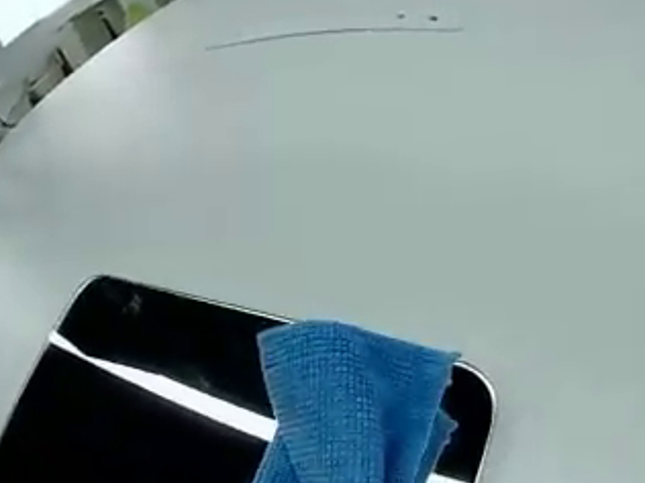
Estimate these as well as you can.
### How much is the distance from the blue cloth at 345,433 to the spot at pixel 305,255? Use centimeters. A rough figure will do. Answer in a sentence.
The distance of the blue cloth at 345,433 from the spot at pixel 305,255 is about 11 centimeters.

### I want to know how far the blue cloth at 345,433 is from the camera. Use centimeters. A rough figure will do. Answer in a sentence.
The distance between the lens and the blue cloth at 345,433 is 10 centimeters.

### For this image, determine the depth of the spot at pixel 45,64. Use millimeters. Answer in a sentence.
The estimated depth of the spot at pixel 45,64 from the camera is 3523 millimeters.

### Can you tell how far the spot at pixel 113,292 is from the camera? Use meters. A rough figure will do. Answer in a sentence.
The spot at pixel 113,292 has a depth from the camera of 0.22 meters.

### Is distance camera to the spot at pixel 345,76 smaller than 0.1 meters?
No.

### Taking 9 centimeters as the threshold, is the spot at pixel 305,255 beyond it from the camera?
Yes.

